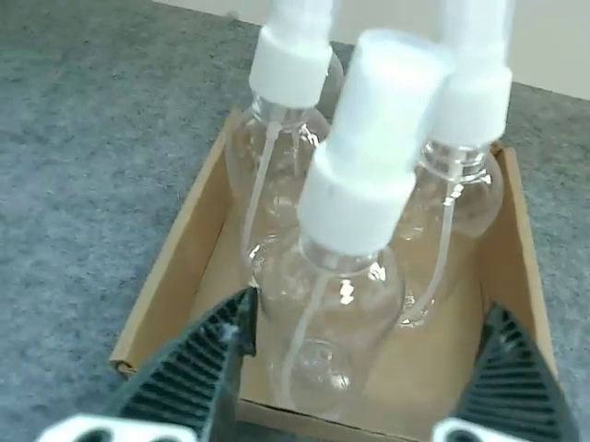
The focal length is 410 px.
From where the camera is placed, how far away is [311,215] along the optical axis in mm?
86

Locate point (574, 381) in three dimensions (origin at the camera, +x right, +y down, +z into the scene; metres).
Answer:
(0.121, 0.072, 0.186)

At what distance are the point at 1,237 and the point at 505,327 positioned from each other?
244mm

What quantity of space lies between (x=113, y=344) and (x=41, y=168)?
0.436 feet

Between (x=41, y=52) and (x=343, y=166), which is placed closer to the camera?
(x=343, y=166)

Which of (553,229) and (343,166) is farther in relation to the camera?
(553,229)

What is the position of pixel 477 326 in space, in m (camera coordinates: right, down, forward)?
(0.082, 0.050, 0.199)

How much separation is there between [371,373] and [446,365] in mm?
34

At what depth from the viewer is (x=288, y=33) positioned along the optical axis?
0.115 m

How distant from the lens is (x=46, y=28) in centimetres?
35.9

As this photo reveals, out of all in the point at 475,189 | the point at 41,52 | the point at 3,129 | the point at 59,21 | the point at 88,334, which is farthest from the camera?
the point at 59,21

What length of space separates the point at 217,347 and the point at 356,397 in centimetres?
10.0

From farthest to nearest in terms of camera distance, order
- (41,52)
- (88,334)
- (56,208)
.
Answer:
(41,52), (56,208), (88,334)

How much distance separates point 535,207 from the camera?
0.251 metres

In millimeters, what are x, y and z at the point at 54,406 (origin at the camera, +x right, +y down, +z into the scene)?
(-103, 76, 171)

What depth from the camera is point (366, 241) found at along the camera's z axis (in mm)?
85

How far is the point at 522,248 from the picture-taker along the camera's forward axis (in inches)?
7.08

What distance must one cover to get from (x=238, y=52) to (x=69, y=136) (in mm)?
150

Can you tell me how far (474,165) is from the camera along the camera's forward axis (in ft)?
0.419

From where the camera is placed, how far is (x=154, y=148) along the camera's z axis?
0.269 meters

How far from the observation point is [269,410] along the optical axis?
0.140 meters

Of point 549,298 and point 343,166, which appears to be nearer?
point 343,166

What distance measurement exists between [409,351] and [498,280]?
0.053m
